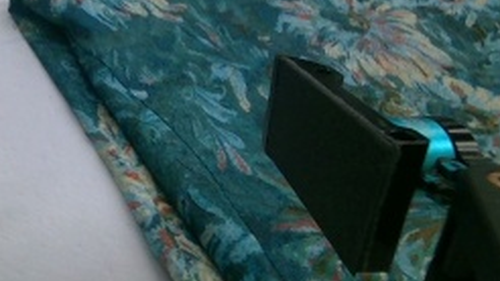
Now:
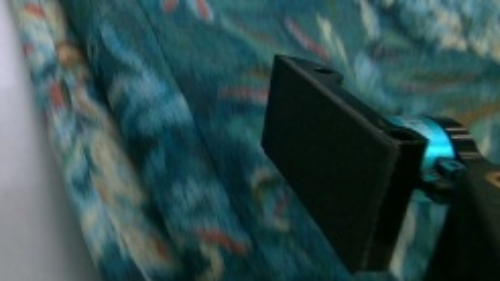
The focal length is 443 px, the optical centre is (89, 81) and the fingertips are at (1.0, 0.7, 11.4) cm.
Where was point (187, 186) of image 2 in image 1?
out of view
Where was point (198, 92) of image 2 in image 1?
[259, 229]
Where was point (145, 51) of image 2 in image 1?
[221, 204]
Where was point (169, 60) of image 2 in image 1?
[236, 208]
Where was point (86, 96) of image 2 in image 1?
[185, 239]
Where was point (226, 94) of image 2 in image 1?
[276, 229]
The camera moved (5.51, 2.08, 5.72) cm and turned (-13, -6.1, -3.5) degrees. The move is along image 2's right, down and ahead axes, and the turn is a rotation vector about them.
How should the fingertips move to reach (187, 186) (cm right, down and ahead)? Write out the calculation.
Match in image 1: out of view, so can't triangulate
Depth ≈ 10.9 cm
Right of the camera = (x - centre x) × depth / focal length = (187 - 89) × 10.9 / 443 = 2.4 cm
Down from the camera = (y - centre y) × depth / focal length = (186 - 81) × 10.9 / 443 = 2.6 cm
Offset = (right, down, depth) - fingertips = (2.4, 2.6, 10.9) - (1.0, 0.7, 11.4) = (1.4, 1.9, -0.5) cm
Between the fingers? maybe
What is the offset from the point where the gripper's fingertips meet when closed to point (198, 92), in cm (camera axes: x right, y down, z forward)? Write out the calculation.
Match in image 1: (259, 229)
Lens distortion: small
Corrected for the turn = (259, 229) rotated by (13, 6.1, 3.5) degrees = (299, 139)
Parallax in x = 299 - 198 = 101 px
Pixels from centre = 299 - 89 = 210 px
Depth = (focal length × move right - pixels from centre × move ahead) / parallax = (443 × 5.51 - 210 × 5.72) / 101 = (2440.93 - 1201.2) / 101 = 1239.73 / 101 = 12.3 cm
Right of the camera = (x - centre x) × depth / focal length = (198 - 89) × 12.3 / 443 = 3.0 cm
Down from the camera = (y - centre y) × depth / focal length = (92 - 81) × 12.3 / 443 = 0.3 cm
Offset = (right, down, depth) - fingertips = (3.0, 0.3, 12.3) - (1.0, 0.7, 11.4) = (2.0, -0.4, 0.9) cm
Between the fingers? maybe
